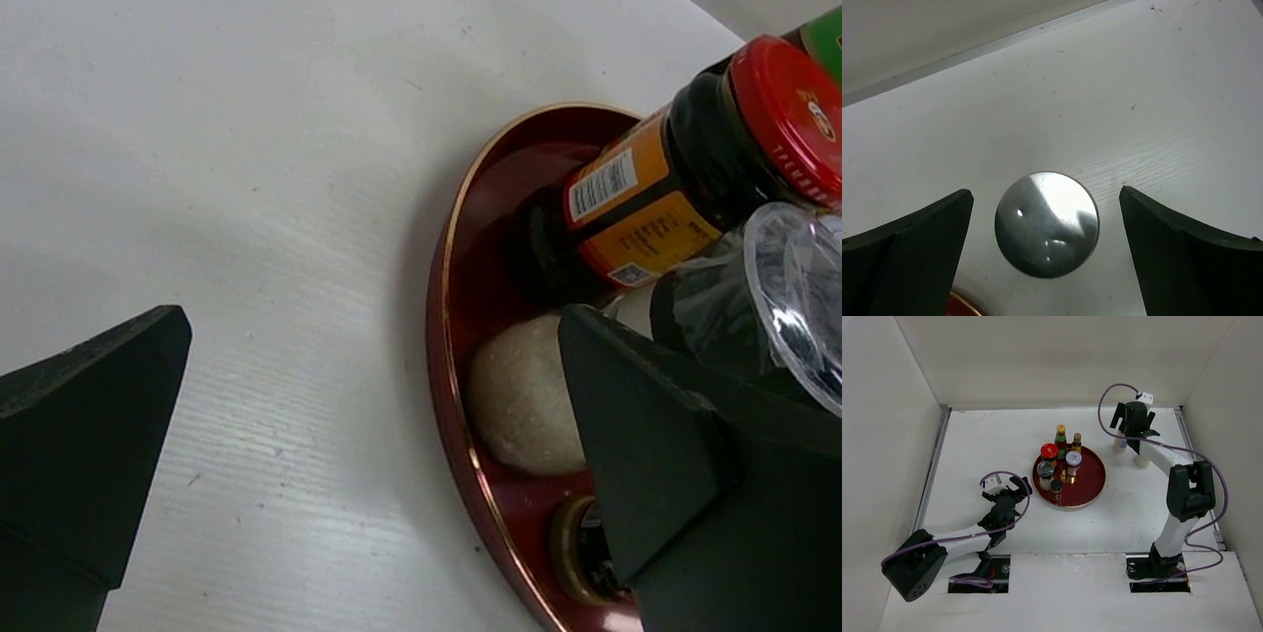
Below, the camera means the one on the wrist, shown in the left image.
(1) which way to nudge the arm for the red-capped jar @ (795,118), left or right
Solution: Right!
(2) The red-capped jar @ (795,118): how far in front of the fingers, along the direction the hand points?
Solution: Still 8 centimetres.
